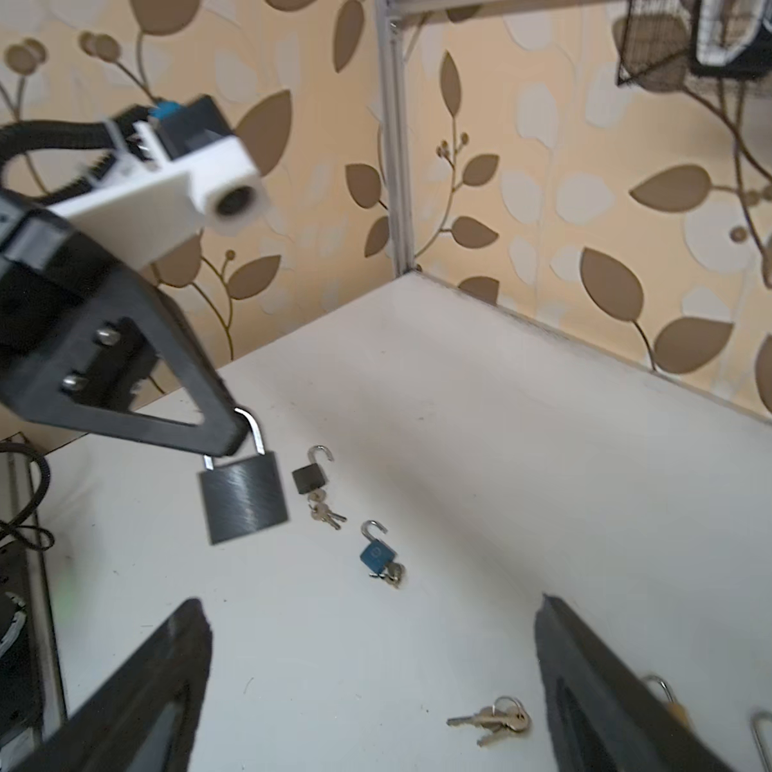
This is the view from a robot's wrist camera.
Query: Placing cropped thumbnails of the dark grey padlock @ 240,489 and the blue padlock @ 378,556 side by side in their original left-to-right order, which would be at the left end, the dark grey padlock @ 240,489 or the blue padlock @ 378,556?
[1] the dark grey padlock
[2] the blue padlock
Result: 1
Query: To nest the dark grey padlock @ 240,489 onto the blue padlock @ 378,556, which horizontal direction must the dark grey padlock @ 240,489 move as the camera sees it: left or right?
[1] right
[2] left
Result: 1
